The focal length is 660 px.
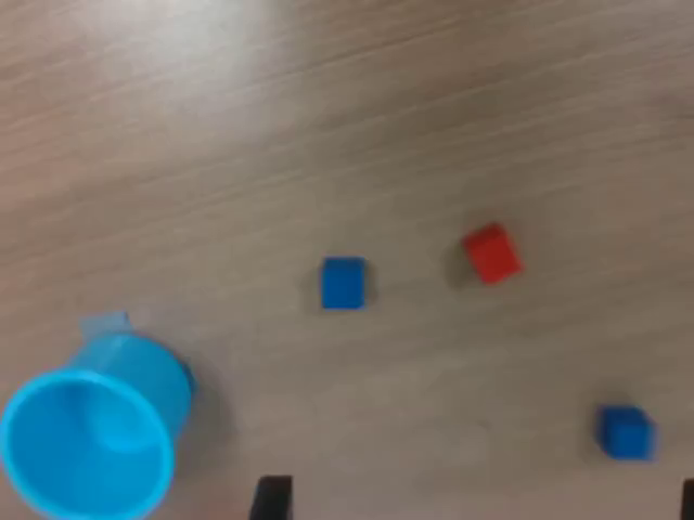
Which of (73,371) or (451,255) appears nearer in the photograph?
(73,371)

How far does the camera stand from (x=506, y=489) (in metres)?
0.46

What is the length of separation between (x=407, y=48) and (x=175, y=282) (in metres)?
0.20

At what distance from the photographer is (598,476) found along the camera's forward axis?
1.492 feet

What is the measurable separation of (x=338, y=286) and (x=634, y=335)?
7.65 inches

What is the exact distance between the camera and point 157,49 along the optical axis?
0.39 m

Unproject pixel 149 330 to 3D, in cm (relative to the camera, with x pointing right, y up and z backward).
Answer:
(-12.9, -4.5, -43.6)

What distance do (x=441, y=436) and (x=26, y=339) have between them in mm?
283

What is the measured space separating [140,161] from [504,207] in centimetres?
22.4

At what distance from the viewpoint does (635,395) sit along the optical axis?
0.44 meters

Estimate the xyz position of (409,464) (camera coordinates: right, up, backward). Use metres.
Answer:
(0.044, -0.139, -0.457)

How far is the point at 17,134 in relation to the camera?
0.40m

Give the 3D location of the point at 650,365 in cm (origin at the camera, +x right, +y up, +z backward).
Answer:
(19.6, -6.7, -43.2)

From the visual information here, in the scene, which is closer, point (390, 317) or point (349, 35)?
point (349, 35)

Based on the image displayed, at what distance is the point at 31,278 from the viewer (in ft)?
1.41

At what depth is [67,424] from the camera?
0.43 meters

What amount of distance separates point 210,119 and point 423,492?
0.942 ft

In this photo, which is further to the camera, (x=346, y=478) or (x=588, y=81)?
(x=346, y=478)

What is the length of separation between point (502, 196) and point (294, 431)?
8.23 inches

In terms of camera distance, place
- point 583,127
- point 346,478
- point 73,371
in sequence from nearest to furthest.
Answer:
point 73,371 < point 583,127 < point 346,478

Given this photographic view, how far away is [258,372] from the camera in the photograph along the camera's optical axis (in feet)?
1.45

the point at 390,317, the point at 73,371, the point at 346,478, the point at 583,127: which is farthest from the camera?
the point at 346,478

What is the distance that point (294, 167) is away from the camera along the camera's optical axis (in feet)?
1.32
